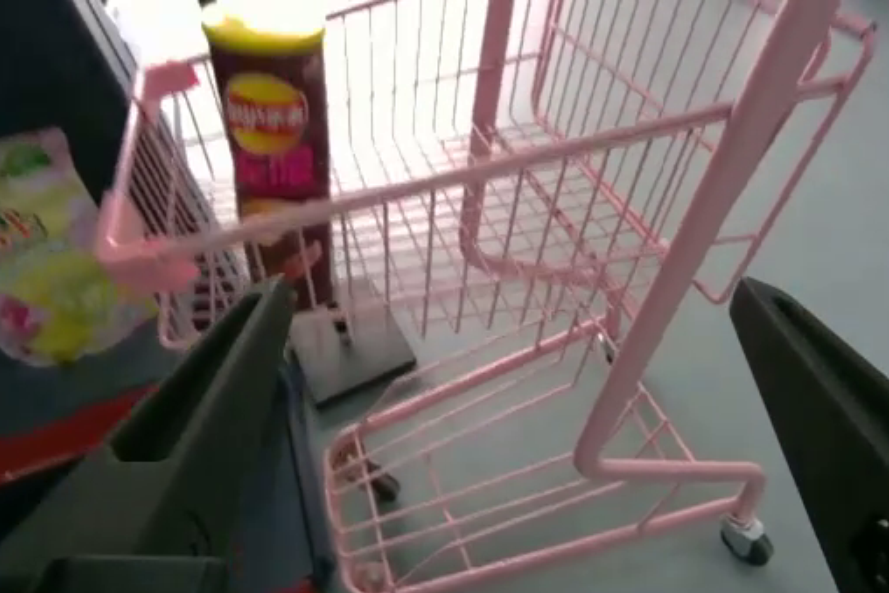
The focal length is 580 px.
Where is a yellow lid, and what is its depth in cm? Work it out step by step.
Location: (275, 27)
Edges: (203, 27), (324, 27)
Apparent span = 324 − 203 = 121 px
True span ≈ 6.4 cm
Distance from the camera = focal length × true span / apparent span = 580 × 6.4 / 121 = 30.7 cm
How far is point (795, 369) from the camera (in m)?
0.096
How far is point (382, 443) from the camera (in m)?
1.011
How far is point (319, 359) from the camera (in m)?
1.206
